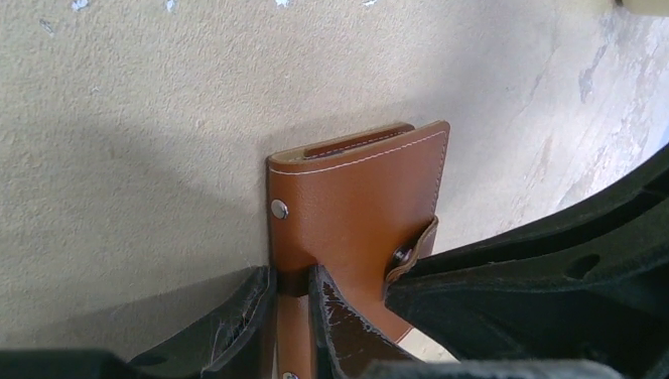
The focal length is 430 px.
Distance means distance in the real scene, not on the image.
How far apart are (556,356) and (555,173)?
0.751 feet

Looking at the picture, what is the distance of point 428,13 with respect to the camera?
0.168 m

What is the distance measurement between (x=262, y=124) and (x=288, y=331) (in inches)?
2.97

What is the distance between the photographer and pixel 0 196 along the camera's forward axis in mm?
88

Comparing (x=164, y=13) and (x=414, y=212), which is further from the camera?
(x=414, y=212)

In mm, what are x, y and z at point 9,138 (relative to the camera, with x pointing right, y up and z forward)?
(-68, 11, 86)

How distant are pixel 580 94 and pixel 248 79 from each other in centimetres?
27.4

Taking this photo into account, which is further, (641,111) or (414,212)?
(641,111)

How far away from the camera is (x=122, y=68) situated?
3.86 inches

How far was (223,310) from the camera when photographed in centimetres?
9.7

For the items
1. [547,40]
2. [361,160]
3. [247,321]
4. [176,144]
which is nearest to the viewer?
[247,321]

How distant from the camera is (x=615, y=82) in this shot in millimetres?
358

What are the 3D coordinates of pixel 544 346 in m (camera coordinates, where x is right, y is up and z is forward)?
(0.065, -0.048, 0.135)

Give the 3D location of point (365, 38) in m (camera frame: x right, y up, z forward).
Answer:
(0.010, 0.051, 0.149)

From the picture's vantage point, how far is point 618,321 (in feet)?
0.385

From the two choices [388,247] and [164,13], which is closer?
[164,13]

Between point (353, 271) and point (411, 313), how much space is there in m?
0.028

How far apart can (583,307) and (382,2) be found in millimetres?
113

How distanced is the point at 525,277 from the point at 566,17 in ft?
0.635

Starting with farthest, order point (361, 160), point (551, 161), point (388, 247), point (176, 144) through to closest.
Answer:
point (551, 161) → point (388, 247) → point (361, 160) → point (176, 144)

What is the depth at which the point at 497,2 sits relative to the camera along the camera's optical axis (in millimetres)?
199

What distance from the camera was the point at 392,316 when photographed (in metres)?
0.191

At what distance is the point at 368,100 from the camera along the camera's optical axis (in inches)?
6.30
